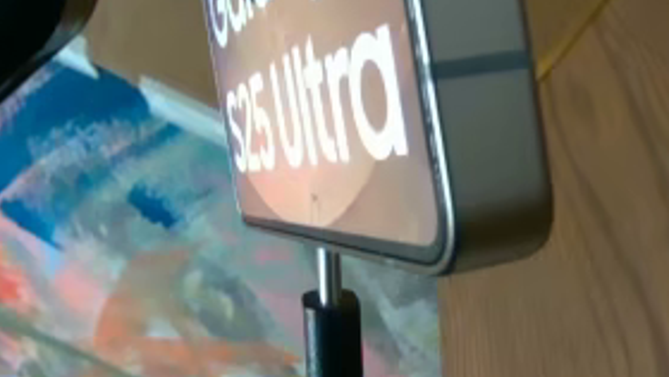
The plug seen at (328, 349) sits 91 mm from the camera.
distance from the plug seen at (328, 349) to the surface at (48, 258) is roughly 943 mm
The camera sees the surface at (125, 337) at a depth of 1036 mm.
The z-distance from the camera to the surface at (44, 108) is 825 mm.
